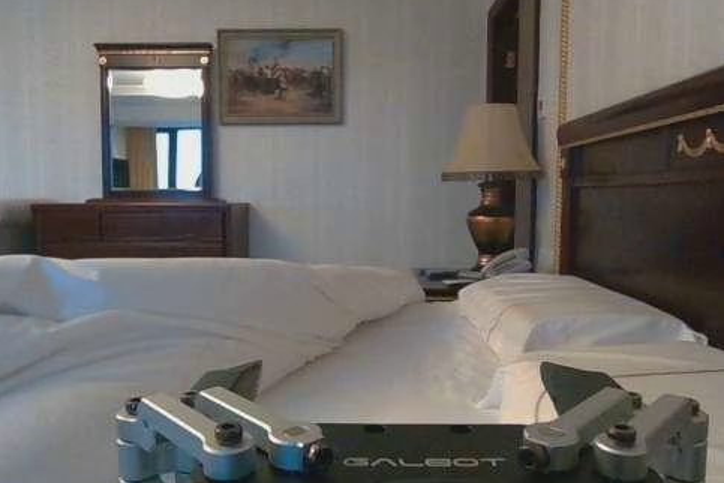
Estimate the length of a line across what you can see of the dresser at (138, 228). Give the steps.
Actual span ≈ 120.1 cm
Edge pixels: (35, 230), (248, 227)
Span in pixels = sqrt((248 - 35)^2 + (230 - 227)^2) = 213 px
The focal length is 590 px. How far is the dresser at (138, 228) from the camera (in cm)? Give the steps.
Distance = focal length * actual span / span in pixels = 590 * 120.1 / 213 = 332.7 cm
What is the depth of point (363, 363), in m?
1.262
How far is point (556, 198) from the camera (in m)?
2.273
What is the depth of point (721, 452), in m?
0.588
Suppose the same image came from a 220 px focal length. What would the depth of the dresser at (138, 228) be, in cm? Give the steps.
Distance = focal length * actual span / span in pixels = 220 * 120.1 / 213 = 124.0 cm
